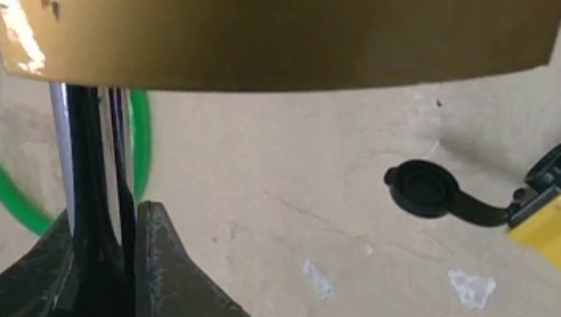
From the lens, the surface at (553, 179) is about 0.22 meters away.
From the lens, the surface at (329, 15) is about 0.06 meters away.
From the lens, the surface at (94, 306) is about 0.11 meters away.
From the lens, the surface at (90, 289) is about 0.10 meters away.
